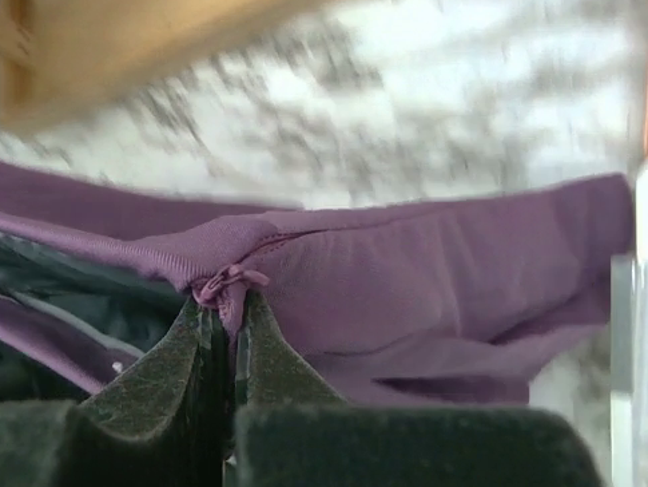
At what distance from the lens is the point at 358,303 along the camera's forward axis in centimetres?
20.0

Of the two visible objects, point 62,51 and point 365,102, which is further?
point 62,51

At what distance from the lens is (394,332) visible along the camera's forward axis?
0.711 feet

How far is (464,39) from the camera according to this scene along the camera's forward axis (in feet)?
1.68

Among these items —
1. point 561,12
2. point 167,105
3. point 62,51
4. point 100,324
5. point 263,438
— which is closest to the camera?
point 263,438

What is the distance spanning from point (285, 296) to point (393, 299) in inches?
2.38

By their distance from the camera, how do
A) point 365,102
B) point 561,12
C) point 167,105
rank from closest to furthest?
point 561,12
point 365,102
point 167,105

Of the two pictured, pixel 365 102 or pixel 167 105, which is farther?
pixel 167 105

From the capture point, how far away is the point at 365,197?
526 mm

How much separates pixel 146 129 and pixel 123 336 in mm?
502

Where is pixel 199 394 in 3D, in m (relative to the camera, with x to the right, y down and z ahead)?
(-0.017, 0.021, 0.079)

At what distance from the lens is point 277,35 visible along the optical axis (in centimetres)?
58.5

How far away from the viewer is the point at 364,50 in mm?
546

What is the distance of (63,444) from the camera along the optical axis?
32 millimetres

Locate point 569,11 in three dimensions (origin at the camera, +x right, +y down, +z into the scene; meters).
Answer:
(0.195, -0.186, 0.481)

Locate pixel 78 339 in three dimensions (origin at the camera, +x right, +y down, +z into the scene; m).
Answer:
(-0.083, 0.032, 0.188)

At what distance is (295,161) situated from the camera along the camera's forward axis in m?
0.56

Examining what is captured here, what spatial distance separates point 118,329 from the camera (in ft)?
0.59

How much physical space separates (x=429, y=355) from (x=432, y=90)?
1.092 feet

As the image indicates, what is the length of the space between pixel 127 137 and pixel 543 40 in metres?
0.44

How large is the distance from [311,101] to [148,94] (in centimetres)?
20.7

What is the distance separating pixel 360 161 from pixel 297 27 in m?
0.16

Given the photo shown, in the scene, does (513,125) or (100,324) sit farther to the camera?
(513,125)
